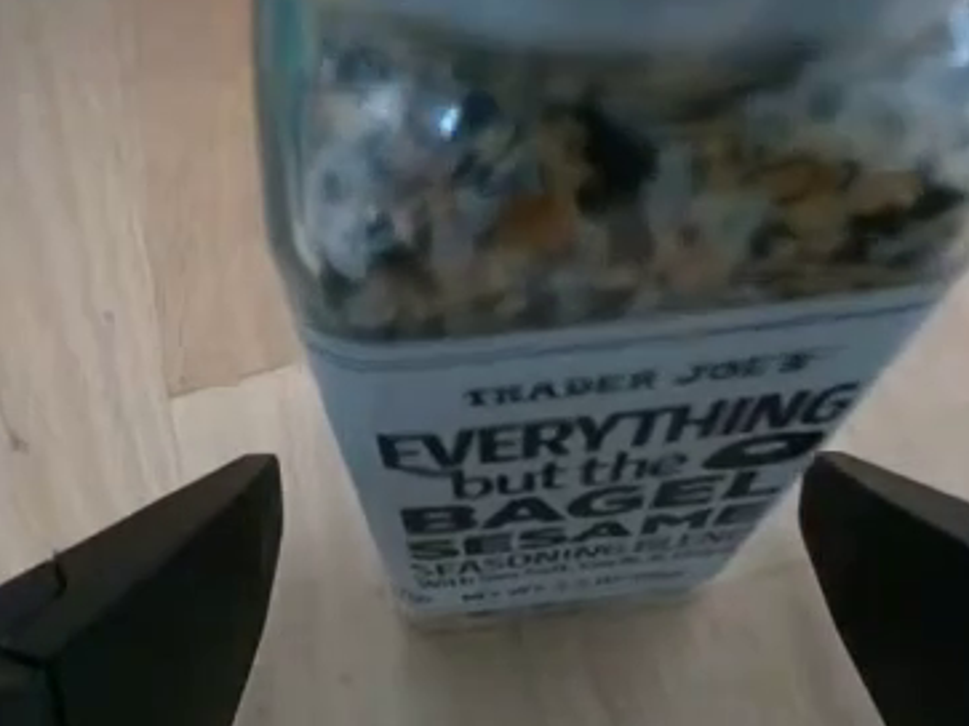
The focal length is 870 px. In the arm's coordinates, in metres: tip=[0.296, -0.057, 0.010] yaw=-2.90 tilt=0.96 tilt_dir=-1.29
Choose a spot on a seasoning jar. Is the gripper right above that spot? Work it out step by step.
Seasoning jar: pixel (625, 254)
Where the gripper would land: (537, 520)
Offset right in the image: about 0.003 m
Offset up in the image: about -0.014 m (measured in the arm's xy plane; from this camera angle, the point appears above the landing spot)
Image right, in the arm's axes = (cos(yaw), sin(yaw)) = (cos(-2.90), sin(-2.90)) = (-0.971, -0.239)
Image up, in the arm's axes = (-sin(yaw), cos(yaw)) = (0.239, -0.971)
Move = offset right * image right + offset up * image up = 0.003 * (-0.971, -0.239) + (-0.014) * (0.239, -0.971) = (-0.006, 0.013) m
New position = tip + move = (0.296, -0.057) + (-0.006, 0.013) = (0.290, -0.044) m
Distance to move = sqrt((-0.006)^2 + 0.013^2) = 0.014 m
Lined up (within 0.02 m)? 0.014 < 0.02, so yes
